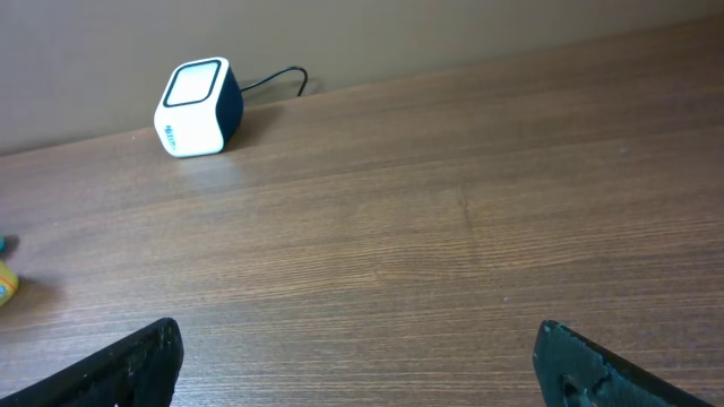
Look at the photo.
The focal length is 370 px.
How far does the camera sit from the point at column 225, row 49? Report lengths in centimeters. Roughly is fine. 55 centimeters
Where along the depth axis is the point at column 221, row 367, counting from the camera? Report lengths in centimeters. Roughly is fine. 24 centimeters
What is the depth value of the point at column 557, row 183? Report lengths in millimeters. 312 millimeters
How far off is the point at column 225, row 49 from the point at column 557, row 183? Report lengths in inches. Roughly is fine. 19 inches
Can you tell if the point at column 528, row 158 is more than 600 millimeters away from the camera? no
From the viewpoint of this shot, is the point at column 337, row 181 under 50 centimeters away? yes
